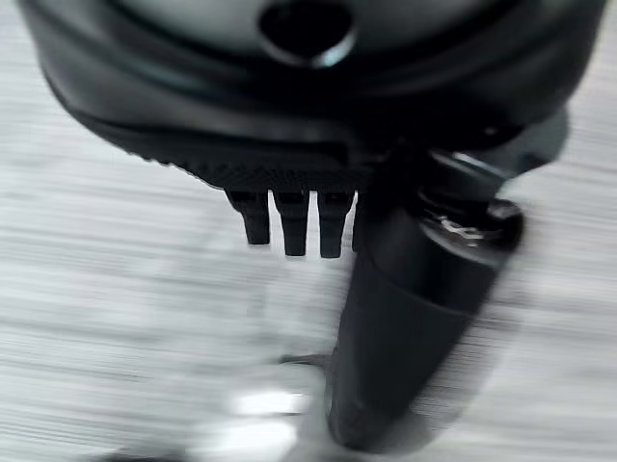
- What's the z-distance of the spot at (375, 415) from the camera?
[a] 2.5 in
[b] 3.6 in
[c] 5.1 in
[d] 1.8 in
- c
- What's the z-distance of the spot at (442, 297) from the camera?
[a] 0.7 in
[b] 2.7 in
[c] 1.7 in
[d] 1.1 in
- b
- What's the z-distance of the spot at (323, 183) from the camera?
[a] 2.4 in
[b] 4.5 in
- a
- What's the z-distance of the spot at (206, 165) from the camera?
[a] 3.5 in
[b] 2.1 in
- b
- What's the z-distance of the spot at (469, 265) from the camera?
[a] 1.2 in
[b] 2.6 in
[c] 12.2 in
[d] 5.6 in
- b
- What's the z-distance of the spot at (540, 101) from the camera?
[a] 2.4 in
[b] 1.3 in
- a
